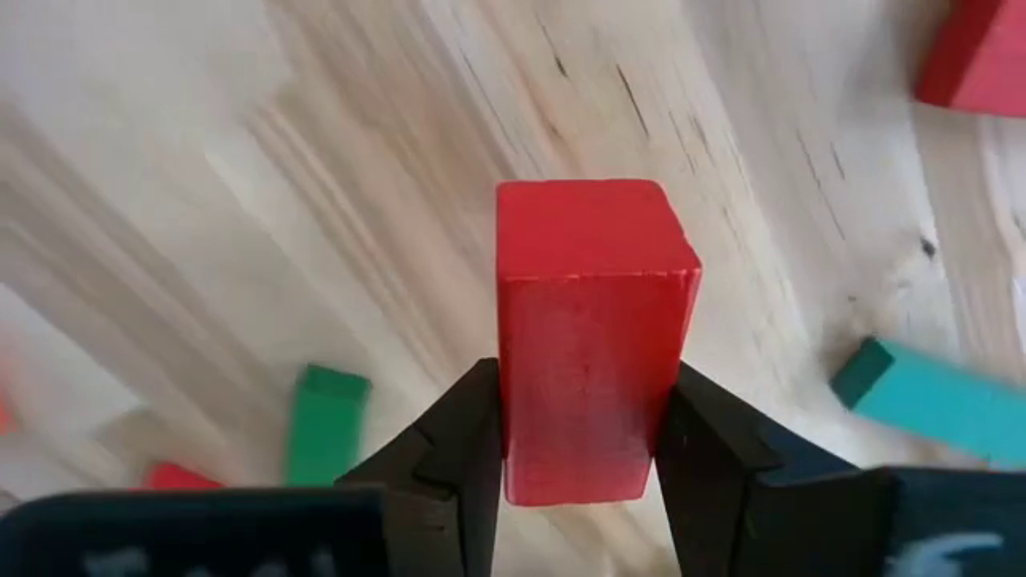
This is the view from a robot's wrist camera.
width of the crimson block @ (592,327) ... 2.8 centimeters
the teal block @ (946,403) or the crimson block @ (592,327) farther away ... the teal block
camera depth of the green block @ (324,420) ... 18.7 centimeters
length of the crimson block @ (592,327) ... 6.2 centimeters
